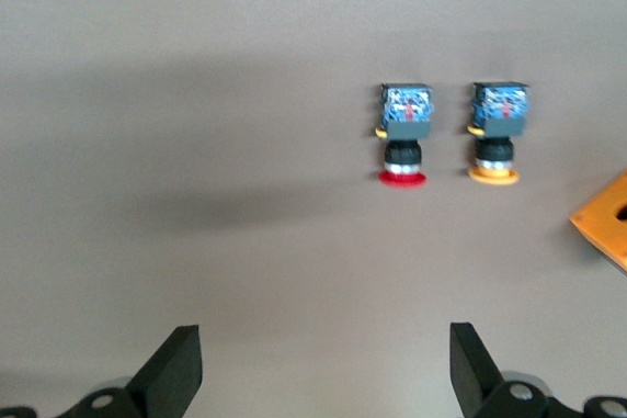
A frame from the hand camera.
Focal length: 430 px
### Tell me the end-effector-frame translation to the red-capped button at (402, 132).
right 0.048 m, then up 0.075 m, then forward 0.154 m

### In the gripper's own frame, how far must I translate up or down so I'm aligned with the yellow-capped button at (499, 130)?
up 0.077 m

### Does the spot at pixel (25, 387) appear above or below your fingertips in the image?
below

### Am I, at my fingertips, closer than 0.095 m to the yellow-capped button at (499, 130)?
no

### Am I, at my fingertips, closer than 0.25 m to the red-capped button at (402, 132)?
yes

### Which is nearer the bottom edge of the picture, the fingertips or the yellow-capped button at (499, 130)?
the fingertips

